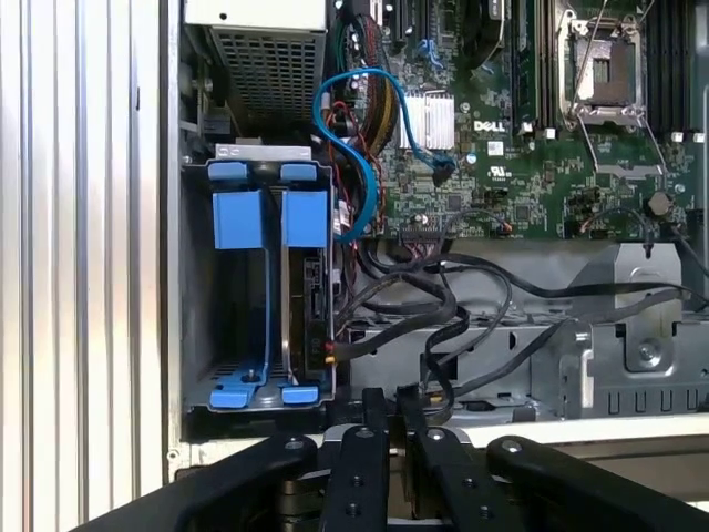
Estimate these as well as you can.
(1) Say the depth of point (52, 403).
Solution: 33 cm
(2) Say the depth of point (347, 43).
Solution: 31 cm
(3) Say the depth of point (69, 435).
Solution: 33 cm
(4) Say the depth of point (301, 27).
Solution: 20 cm
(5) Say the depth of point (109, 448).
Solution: 33 cm
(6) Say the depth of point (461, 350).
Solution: 27 cm
